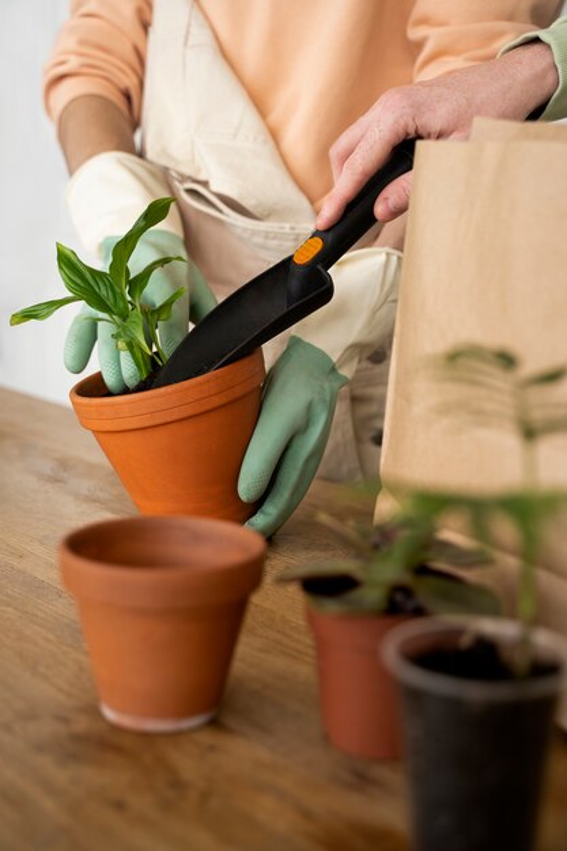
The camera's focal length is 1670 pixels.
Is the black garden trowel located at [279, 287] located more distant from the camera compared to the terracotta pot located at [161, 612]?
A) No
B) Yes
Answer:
B
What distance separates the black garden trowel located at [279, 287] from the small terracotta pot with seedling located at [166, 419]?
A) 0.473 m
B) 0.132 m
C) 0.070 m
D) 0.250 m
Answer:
B
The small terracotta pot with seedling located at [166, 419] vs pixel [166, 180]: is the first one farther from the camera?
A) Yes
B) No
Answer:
B
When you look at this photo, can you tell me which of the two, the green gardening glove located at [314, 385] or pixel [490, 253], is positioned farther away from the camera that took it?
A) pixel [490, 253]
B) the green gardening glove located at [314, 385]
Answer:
B
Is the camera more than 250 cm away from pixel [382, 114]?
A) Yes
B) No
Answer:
B
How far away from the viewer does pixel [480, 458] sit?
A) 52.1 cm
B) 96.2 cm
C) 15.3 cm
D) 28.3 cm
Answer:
B
